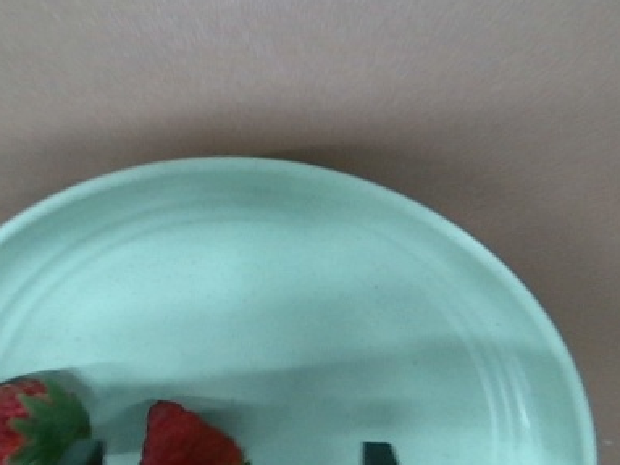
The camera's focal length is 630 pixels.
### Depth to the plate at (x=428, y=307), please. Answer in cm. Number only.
18.0

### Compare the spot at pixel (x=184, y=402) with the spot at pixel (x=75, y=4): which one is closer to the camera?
spot at pixel (x=75, y=4)

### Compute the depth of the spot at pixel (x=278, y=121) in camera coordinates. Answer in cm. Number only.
17.1

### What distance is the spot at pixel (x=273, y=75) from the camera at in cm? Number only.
16.8

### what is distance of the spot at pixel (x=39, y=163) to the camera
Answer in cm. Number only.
17.1

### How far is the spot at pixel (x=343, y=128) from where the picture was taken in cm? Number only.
17.2

